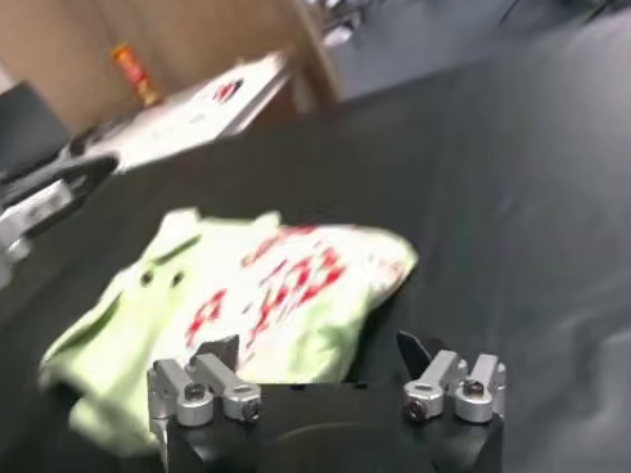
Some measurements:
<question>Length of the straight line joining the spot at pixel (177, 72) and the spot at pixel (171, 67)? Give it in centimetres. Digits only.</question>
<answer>3</answer>
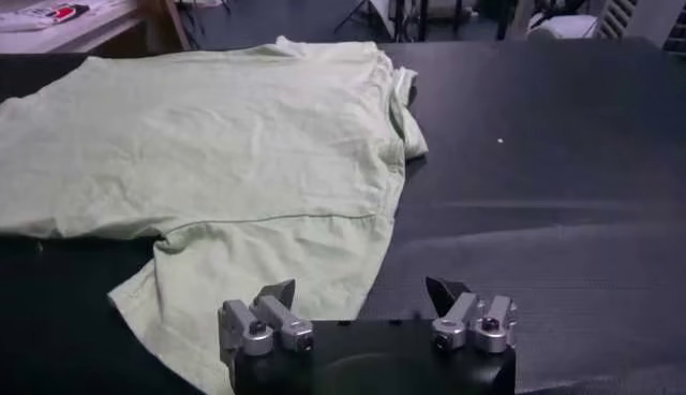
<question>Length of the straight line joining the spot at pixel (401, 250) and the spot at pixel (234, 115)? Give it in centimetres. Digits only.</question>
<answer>28</answer>
